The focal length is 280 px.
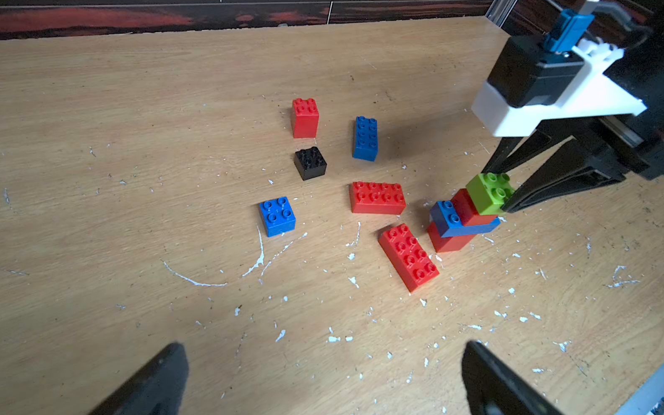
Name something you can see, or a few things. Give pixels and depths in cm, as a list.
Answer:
- red square (305, 118): 37.0 cm
- black square (309, 163): 34.9 cm
- blue brick (448, 220): 29.6 cm
- blue square (277, 216): 30.1 cm
- green brick (489, 193): 26.0 cm

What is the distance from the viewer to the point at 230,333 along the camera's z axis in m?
0.252

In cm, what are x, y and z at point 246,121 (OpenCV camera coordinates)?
(-12.2, -11.5, 39.1)

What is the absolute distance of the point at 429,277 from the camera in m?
0.302

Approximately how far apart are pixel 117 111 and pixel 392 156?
1.252ft

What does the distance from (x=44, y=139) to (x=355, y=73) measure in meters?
0.457

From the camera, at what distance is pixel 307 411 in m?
0.237

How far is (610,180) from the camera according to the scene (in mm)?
216

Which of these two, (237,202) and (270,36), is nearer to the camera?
(237,202)

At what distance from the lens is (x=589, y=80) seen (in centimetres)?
16.0

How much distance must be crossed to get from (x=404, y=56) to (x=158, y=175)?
1.666 feet

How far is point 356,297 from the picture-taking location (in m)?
0.295

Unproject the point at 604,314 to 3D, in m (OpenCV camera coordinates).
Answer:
(0.312, 0.115, 0.349)

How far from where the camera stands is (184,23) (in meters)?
0.478

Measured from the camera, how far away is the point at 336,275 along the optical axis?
0.302 m

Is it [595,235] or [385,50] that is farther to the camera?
[385,50]

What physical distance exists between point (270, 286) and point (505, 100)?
0.238m

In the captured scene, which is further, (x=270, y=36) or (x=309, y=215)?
(x=270, y=36)
